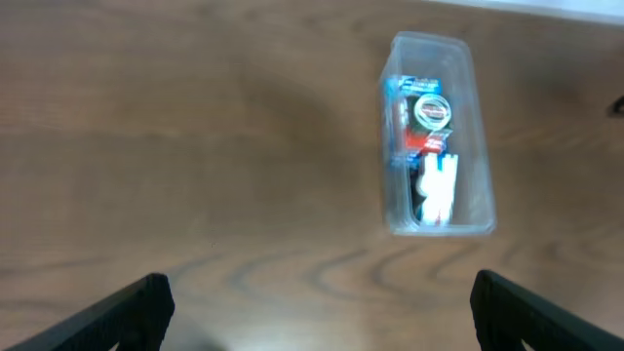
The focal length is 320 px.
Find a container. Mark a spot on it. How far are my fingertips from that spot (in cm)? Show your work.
Where the fingertips would meet: at (312, 288), depth: about 9.5 cm
Container: at (430, 59), depth: about 54.8 cm
Ahead = object depth - fingertip depth = 54.8 - 9.5 = 45.3 cm
Right of the fingertips: about 20.0 cm
Down from the fingertips: about -23.6 cm
Distance = sqrt(ahead^2 + right^2 + down^2) = sqrt(45.3^2 + 20.0^2 + (-23.6)^2) = 54.9 cm
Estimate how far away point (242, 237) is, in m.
0.467
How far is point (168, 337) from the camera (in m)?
0.410
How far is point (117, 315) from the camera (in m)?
0.071
